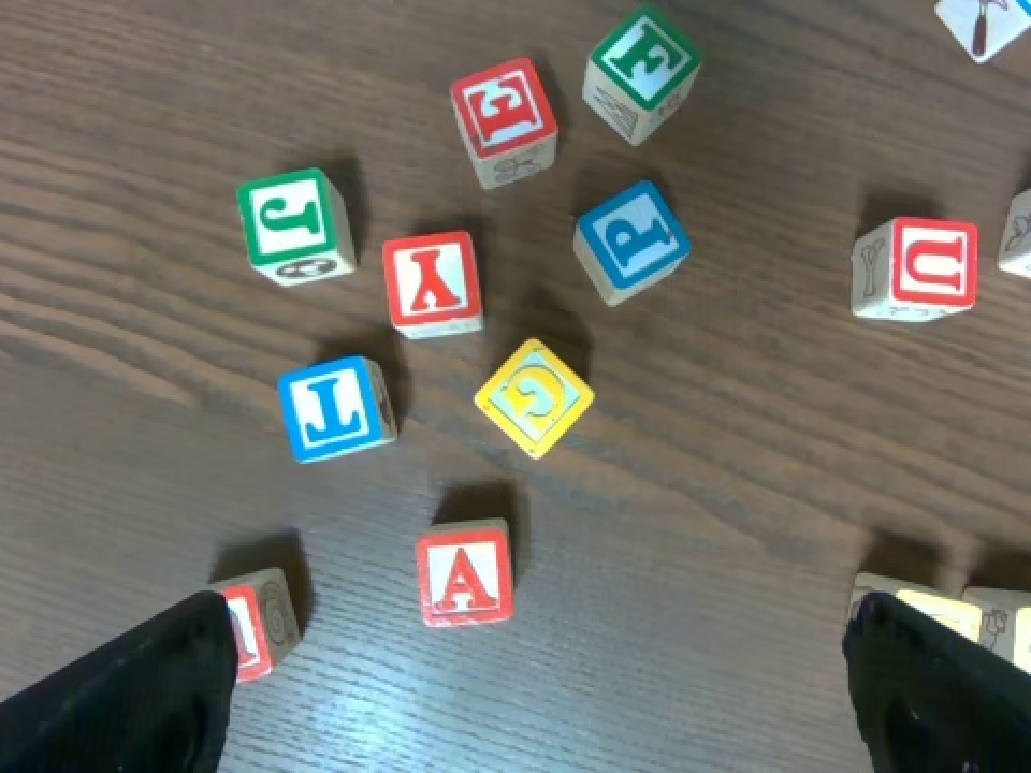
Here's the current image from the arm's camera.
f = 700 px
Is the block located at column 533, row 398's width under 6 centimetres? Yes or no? Yes.
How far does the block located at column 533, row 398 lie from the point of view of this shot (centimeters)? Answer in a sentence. The camera sees the block located at column 533, row 398 at a depth of 23.3 centimetres.
